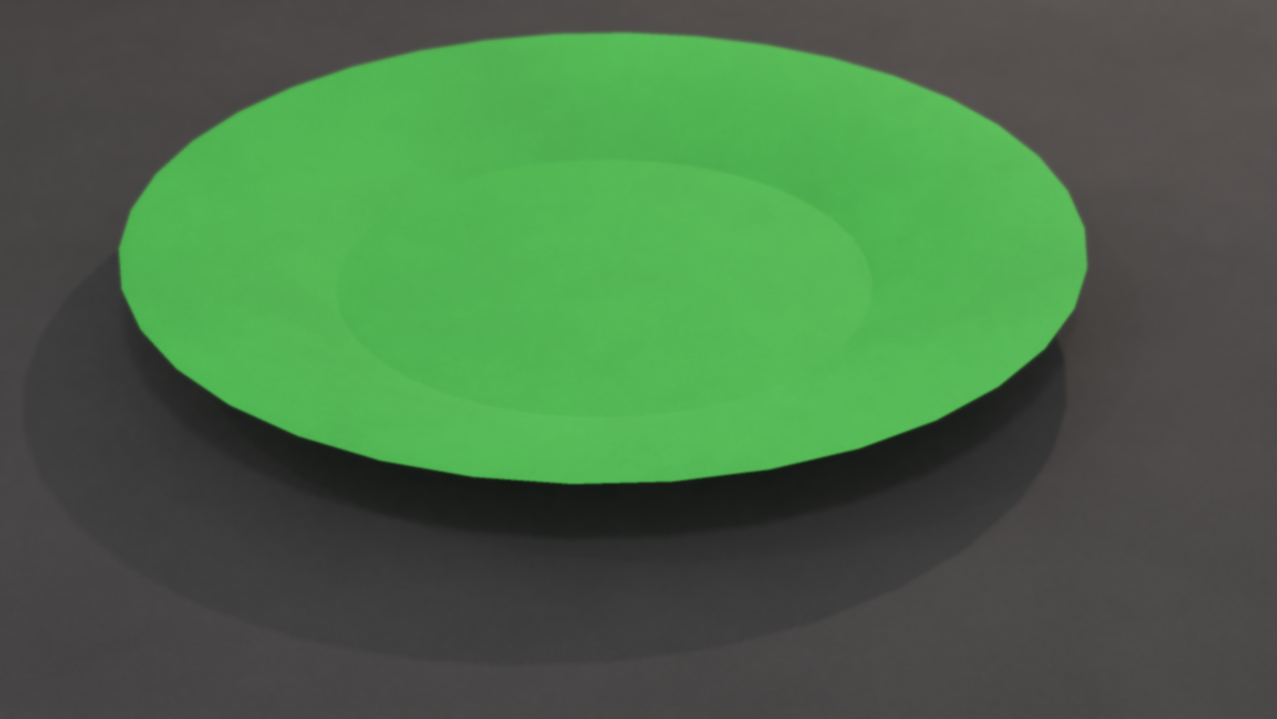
Q1. How far away from the viewer does the plate at (603, 258) sit (cm)? A rough figure will do.
A1. 47

Q2. What's the camera's distance to the surface at (944, 111) (cm)? A rough figure will do.
A2. 50

Q3. Could you estimate how far the surface at (389, 49) is from the camera (cm)? A rough figure will do.
A3. 57

Q4. Could you estimate how far the surface at (814, 63) is from the camera (cm)? A rough figure will do.
A4. 52

Q5. Looking at this photo, what's the depth of the surface at (516, 258) (cm)? A rough figure will do.
A5. 47

Q6. Need depth of the surface at (482, 195) from the camera. (in cm) A rough figure will do.
A6. 49

